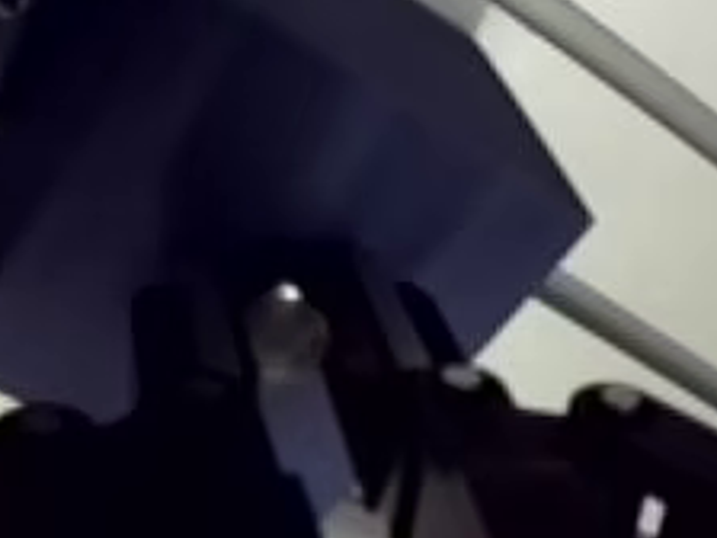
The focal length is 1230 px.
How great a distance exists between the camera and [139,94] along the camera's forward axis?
166mm

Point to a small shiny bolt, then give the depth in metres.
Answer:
(289, 331), 0.181 metres

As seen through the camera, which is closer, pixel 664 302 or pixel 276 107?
pixel 276 107

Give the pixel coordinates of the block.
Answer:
[216,110]

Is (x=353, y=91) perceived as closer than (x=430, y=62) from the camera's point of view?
Yes

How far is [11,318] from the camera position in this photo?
0.585ft

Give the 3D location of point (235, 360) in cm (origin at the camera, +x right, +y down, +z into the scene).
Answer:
(-1.5, 1.1, 14.9)

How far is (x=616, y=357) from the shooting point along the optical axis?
0.299m

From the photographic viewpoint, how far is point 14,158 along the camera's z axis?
192mm

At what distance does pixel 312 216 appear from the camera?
0.588ft

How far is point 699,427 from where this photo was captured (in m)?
0.140

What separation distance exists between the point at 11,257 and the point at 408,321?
59 millimetres

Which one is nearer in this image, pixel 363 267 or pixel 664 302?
pixel 363 267

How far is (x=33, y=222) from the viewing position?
17.2 cm

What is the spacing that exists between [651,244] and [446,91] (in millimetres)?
107

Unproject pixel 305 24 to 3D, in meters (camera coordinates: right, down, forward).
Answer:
(-0.007, -0.035, 0.175)

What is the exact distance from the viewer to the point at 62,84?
188mm

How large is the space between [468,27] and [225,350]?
0.393 feet

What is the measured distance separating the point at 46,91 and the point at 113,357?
0.149ft
